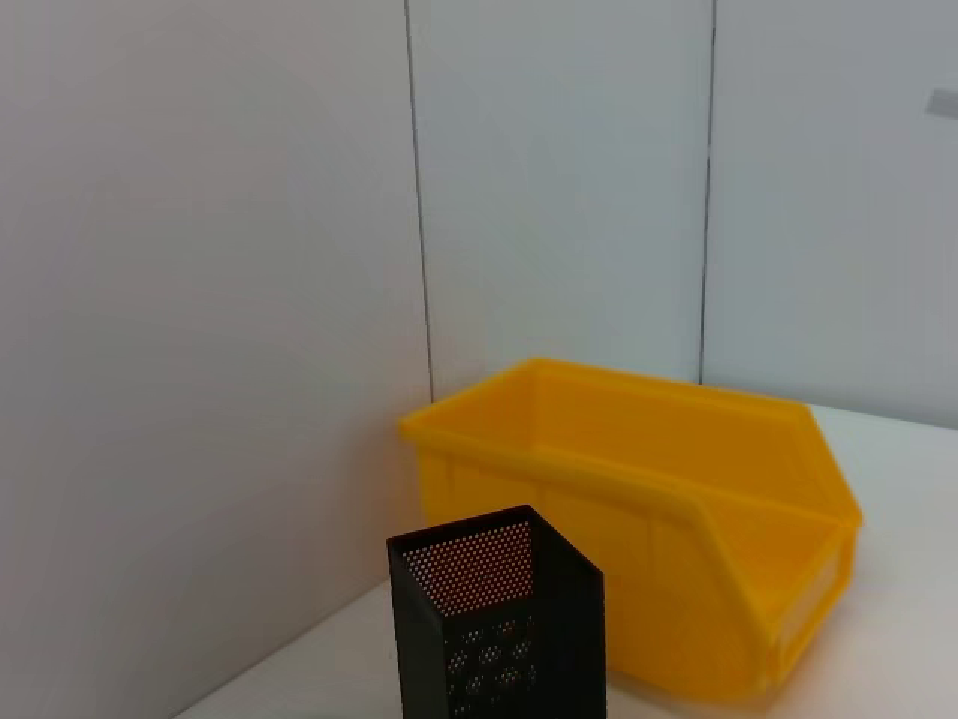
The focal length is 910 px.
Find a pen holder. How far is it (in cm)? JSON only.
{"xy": [502, 629], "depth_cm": 36.1}
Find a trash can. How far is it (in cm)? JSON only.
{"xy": [674, 510], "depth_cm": 41.8}
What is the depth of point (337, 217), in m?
0.50
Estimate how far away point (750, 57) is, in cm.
81.0
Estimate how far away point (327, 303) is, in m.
0.51
